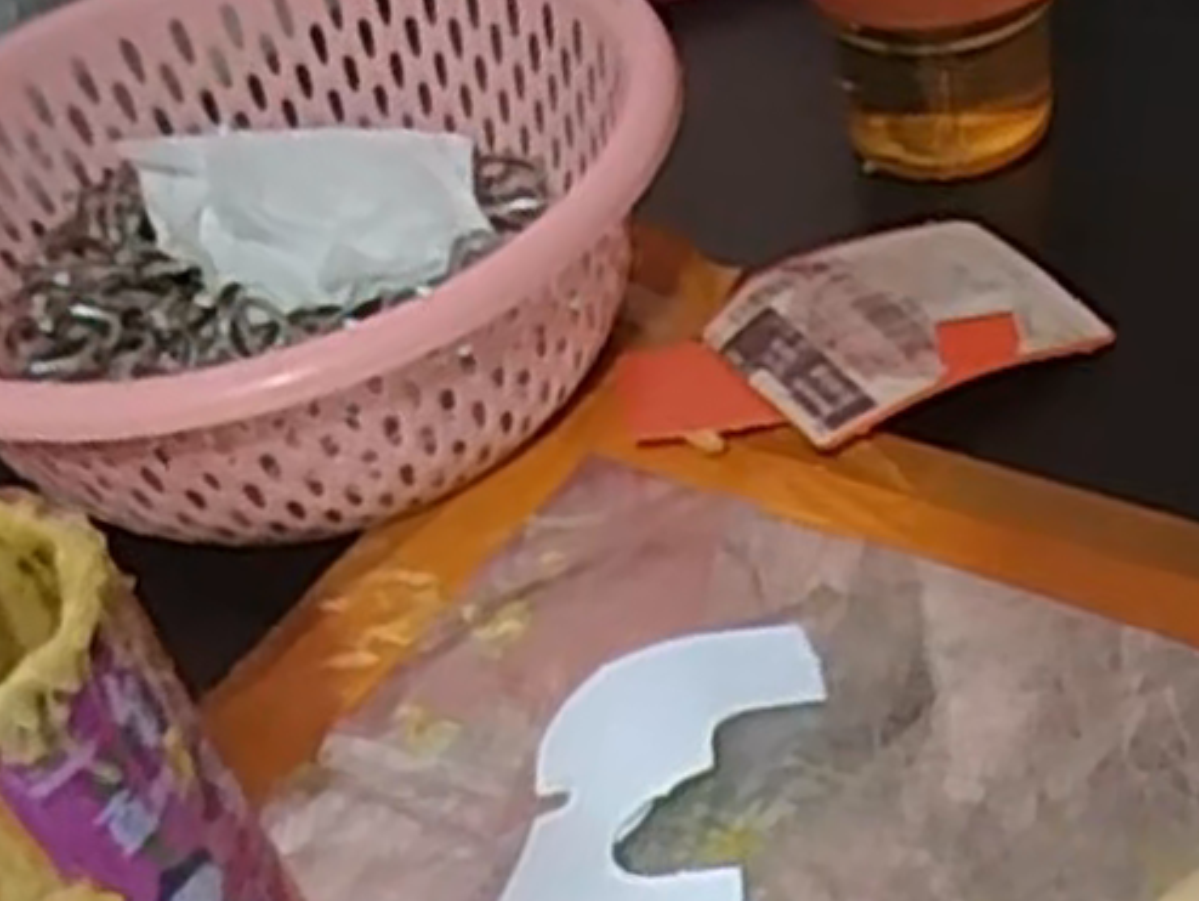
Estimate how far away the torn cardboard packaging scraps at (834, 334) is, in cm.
51.8
